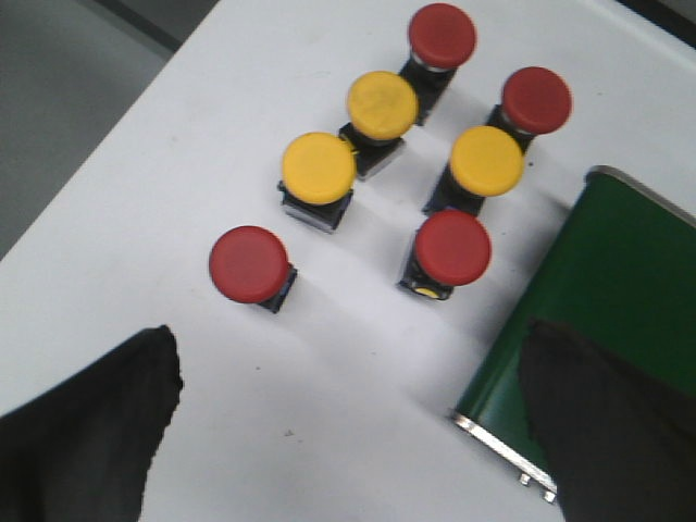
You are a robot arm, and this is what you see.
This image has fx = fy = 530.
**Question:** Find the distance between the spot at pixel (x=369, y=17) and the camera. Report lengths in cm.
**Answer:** 37.3 centimeters

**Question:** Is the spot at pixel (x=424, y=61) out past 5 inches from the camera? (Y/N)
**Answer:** Y

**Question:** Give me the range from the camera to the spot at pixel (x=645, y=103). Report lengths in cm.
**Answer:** 37.0 centimeters

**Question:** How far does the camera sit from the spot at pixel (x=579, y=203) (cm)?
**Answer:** 28.6 centimeters

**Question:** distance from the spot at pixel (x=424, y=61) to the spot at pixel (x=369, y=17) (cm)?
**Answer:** 10.5 centimeters

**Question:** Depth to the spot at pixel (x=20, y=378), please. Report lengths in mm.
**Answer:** 307 millimeters

